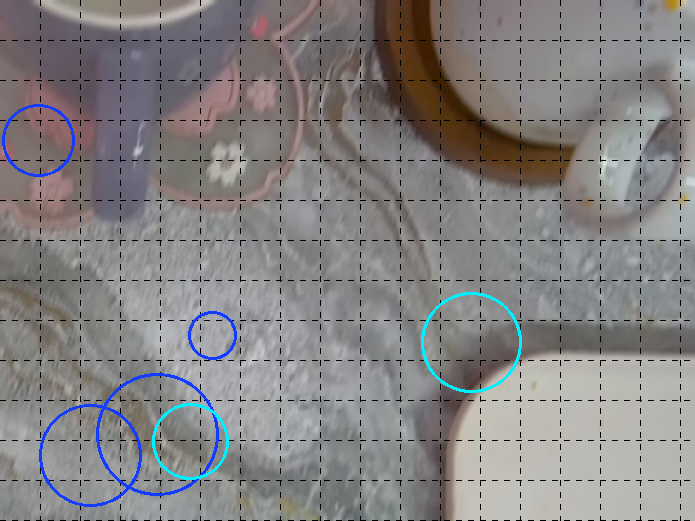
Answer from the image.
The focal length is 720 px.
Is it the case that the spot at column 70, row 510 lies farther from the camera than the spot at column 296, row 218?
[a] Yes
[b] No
b
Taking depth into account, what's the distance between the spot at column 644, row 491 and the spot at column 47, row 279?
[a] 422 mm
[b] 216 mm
b
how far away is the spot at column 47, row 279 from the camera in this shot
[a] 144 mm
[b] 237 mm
b
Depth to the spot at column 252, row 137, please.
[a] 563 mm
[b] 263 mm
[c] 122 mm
b
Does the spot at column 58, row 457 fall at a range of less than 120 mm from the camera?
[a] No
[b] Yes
a
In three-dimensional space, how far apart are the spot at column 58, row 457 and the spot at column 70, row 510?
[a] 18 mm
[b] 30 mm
a
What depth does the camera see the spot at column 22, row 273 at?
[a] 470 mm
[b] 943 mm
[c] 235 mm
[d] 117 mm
c
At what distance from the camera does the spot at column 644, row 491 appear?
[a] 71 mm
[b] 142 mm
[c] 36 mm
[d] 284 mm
d
